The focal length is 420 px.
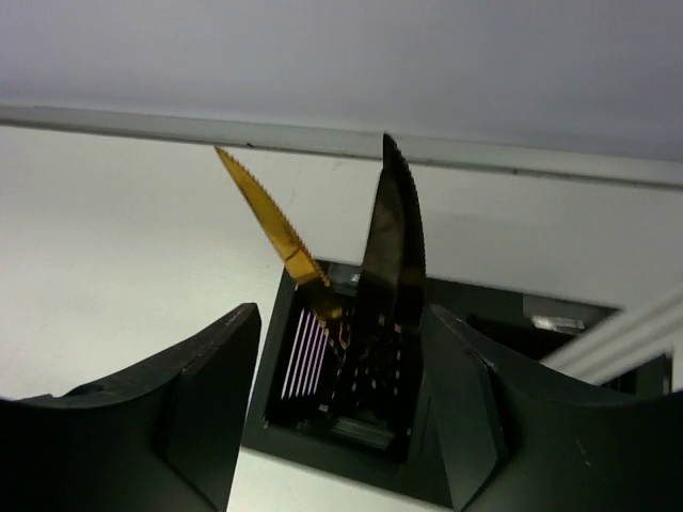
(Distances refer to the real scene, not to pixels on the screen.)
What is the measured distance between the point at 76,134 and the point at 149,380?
507mm

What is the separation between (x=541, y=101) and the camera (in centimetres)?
30.9

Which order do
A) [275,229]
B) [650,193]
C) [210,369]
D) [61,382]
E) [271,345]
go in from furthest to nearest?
[61,382] → [650,193] → [271,345] → [275,229] → [210,369]

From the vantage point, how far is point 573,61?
267mm

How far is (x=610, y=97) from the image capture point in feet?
0.948

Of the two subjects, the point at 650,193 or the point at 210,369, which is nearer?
the point at 210,369

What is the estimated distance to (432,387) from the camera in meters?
0.132

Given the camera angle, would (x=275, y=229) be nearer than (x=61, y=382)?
Yes

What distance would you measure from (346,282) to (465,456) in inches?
5.30

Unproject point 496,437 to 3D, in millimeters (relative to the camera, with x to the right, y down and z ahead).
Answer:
(29, 34, 77)

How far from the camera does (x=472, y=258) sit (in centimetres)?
34.1

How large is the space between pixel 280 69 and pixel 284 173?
9.4cm

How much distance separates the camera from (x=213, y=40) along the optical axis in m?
0.328

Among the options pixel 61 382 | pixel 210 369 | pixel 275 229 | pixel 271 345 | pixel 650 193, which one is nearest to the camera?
pixel 210 369

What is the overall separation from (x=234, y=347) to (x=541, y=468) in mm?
84

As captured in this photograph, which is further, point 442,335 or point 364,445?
point 364,445

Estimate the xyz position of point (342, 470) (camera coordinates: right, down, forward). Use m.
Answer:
(0.002, 0.104, 0.201)

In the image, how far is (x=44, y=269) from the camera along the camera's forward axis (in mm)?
439

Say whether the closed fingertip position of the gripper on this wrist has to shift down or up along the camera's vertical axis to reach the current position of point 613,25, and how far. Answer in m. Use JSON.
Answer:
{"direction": "up", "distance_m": 0.151}

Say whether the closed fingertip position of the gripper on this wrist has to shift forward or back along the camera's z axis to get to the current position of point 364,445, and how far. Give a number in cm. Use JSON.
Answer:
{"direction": "forward", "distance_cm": 5.7}

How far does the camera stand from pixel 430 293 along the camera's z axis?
0.214 meters

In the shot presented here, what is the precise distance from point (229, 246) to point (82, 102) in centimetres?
27.7

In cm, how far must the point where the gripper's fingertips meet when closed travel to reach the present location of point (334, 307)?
7.8

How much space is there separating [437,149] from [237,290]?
22.2 cm

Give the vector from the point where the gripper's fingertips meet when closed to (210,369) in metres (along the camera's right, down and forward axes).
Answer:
(-0.030, 0.007, -0.050)

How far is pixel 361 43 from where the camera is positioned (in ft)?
0.970

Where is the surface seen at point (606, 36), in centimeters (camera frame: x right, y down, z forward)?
(15.8, -12.8, 24.4)
